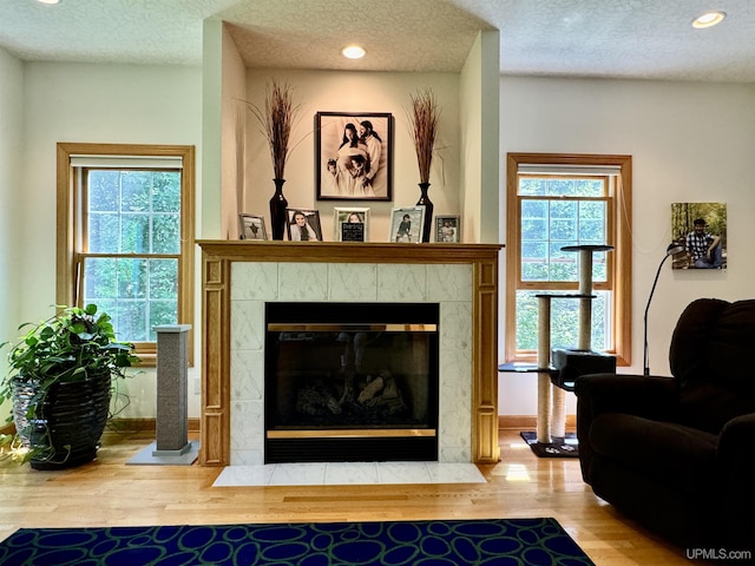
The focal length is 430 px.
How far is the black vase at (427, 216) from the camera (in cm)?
284.2
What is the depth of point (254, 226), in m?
2.801
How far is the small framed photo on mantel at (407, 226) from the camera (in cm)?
286.9
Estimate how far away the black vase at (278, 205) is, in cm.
275.4
